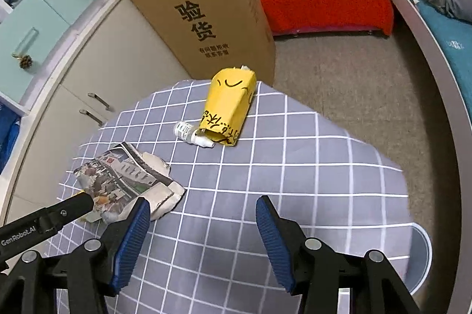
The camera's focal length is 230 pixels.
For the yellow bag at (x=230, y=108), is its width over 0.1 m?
No.
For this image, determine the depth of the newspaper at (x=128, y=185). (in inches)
About 11.6 in.
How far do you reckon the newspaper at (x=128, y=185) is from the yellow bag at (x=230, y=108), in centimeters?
About 16.8 cm.
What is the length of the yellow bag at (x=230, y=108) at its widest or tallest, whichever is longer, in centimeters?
About 9.9 cm.
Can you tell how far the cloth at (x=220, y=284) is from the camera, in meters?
About 0.210 m.
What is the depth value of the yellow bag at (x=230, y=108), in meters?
About 0.253 m.
